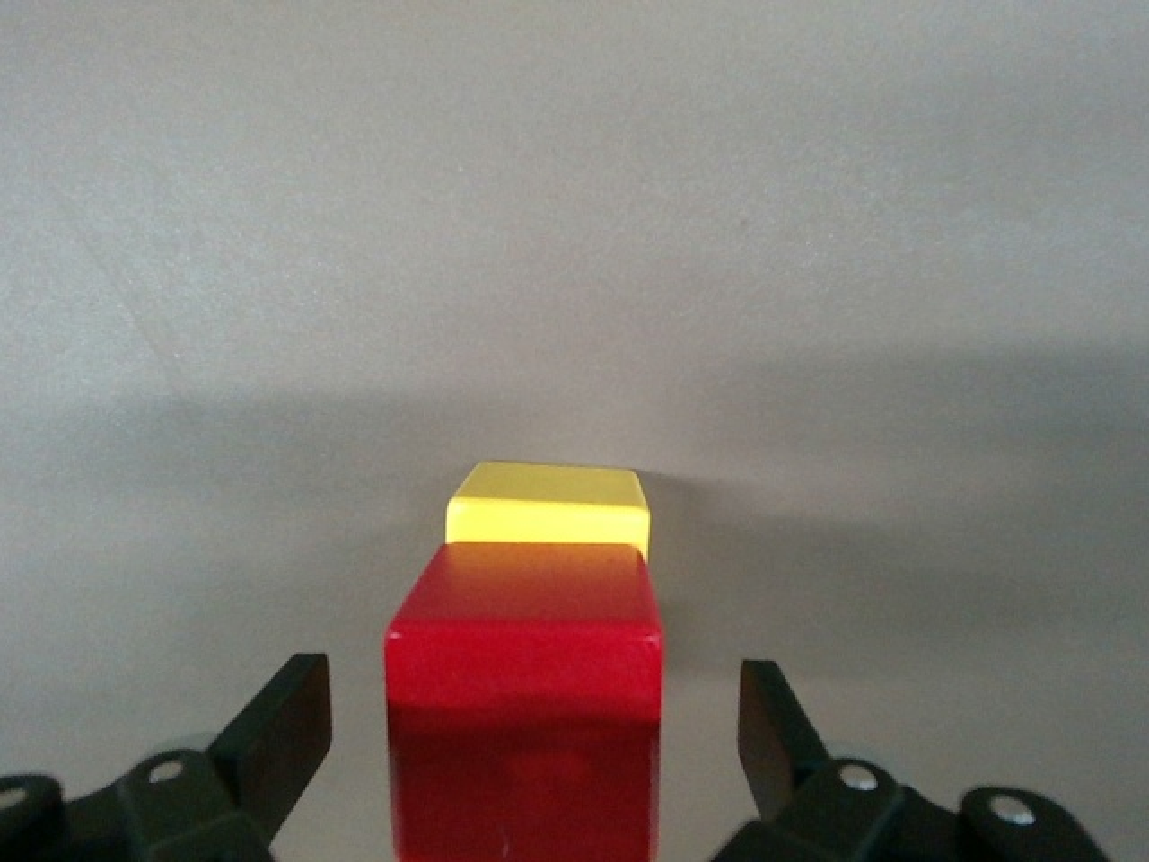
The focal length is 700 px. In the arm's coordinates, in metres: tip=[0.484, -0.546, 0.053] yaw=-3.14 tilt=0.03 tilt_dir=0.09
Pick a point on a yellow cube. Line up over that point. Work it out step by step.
Yellow cube: pixel (508, 501)
Going straight down, the gripper lands at: (536, 701)
Gap right in the picture ≈ -0.007 m
Gap up in the picture ≈ 0.046 m
Picture right, in the arm's axes = (cos(yaw), sin(yaw)) = (cos(-3.14), sin(-3.14)) = (-1.000, -0.002)
Picture up, in the arm's axes = (-sin(yaw), cos(yaw)) = (0.002, -1.000)
Move = gap right · picture right + gap up · picture up = -0.007 · (-1.000, -0.002) + 0.046 · (0.002, -1.000) = (0.007, -0.046) m
Target = tip + move = (0.484, -0.546) + (0.007, -0.046) = (0.491, -0.592) m
Distance to move = √(0.007² + (-0.046)²) = 0.047 m
Lined up to begin with (within 0.02 m)? 0.047 ≥ 0.02, so no
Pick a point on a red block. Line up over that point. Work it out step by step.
Red block: pixel (525, 647)
Going straight down, the gripper lands at: (536, 701)
Gap right in the picture ≈ 0.001 m
Gap up in the picture ≈ 0.027 m
Picture right, in the arm's axes = (cos(yaw), sin(yaw)) = (cos(-3.14), sin(-3.14)) = (-1.000, -0.002)
Picture up, in the arm's axes = (-sin(yaw), cos(yaw)) = (0.002, -1.000)
Move = gap right · picture right + gap up · picture up = 0.001 · (-1.000, -0.002) + 0.027 · (0.002, -1.000) = (-0.001, -0.027) m
Target = tip + move = (0.484, -0.546) + (-0.001, -0.027) = (0.483, -0.573) m
Distance to move = √((-0.001)² + (-0.027)²) = 0.027 m
Lined up to begin with (within 0.02 m)? 0.027 ≥ 0.02, so no
